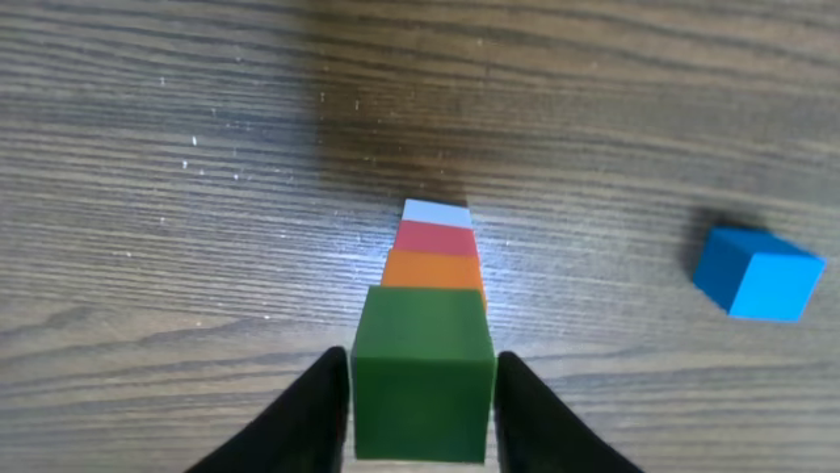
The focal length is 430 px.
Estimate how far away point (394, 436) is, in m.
0.09
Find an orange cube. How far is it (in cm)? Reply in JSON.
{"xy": [436, 271], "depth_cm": 11.6}
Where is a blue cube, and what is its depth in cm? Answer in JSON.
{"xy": [759, 273], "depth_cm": 15.2}
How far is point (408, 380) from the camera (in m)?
0.08
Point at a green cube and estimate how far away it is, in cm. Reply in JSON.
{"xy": [423, 375], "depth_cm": 8.1}
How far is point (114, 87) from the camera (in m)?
0.16
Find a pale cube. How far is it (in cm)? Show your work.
Position in the image: (436, 212)
Edges: (403, 208), (470, 217)
Apparent size = √((470 − 403)² + (217 − 208)²) = 68 px
Real size ≈ 2.6 cm
Depth = focal length × real size ÷ apparent size = 430 × 2.6 ÷ 68 = 16.4 cm
